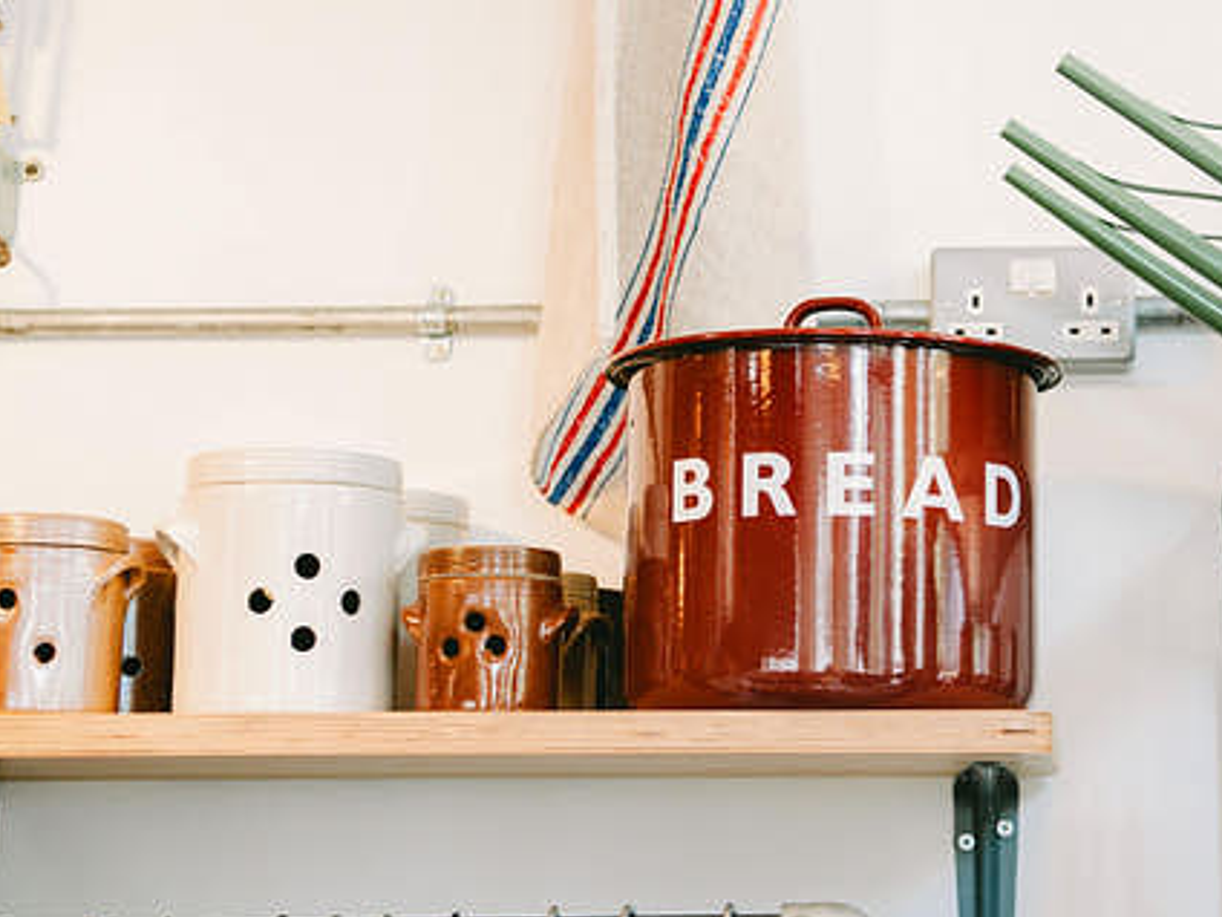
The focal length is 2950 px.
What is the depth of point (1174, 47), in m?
2.165
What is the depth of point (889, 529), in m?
1.706
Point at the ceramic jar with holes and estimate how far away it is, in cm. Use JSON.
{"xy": [286, 581], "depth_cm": 180.2}
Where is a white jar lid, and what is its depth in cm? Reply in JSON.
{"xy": [295, 468], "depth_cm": 181.5}
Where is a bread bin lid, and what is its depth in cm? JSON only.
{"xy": [834, 333], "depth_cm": 171.0}
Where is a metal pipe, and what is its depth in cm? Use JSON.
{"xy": [249, 321], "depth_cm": 212.5}
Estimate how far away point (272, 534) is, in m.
1.807
